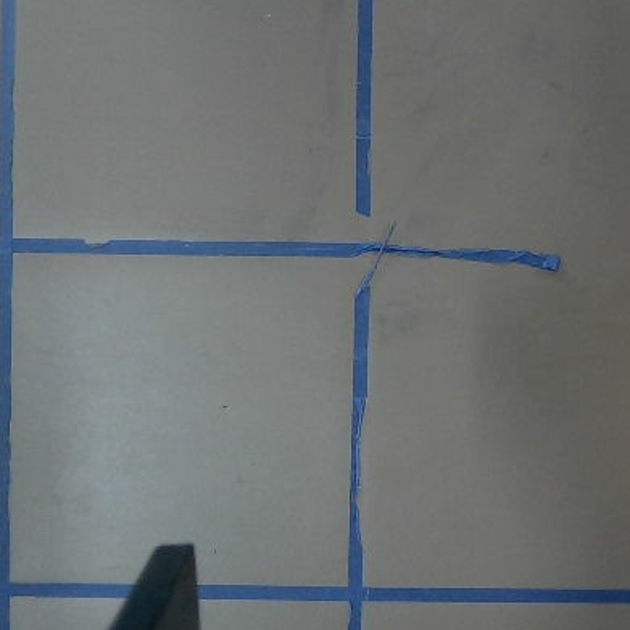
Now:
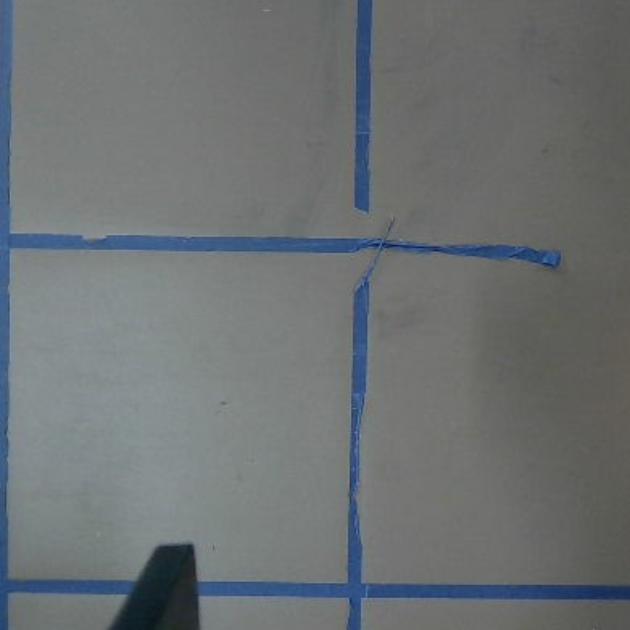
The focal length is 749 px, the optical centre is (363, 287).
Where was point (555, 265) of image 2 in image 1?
[555, 269]
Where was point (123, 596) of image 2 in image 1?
[124, 599]
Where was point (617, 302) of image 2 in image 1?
[618, 306]
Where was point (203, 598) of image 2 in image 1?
[204, 601]
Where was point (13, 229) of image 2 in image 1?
[16, 234]
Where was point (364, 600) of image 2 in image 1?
[365, 603]
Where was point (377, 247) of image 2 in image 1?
[378, 251]
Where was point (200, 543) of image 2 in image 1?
[201, 545]
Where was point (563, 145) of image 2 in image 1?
[563, 150]
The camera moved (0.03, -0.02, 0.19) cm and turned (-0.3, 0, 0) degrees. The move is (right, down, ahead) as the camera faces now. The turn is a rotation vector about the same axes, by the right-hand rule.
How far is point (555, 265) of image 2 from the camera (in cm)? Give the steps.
In image 1: (555, 269)
Lens distortion: small
With the camera's turn undone = (555, 269) rotated by (0.3, 0, 0) degrees = (555, 265)
Shift in x = 555 − 555 = 0 px, too small to triangulate
Estimated depth ≈ 51.0 cm
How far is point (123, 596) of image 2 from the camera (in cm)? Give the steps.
In image 1: (124, 599)
Lens distortion: small
With the camera's turn undone = (124, 599) rotated by (0.3, 0, 0) degrees = (125, 594)
Shift in x = 125 − 123 = 2 px, too small to triangulate
Estimated depth ≈ 51.7 cm
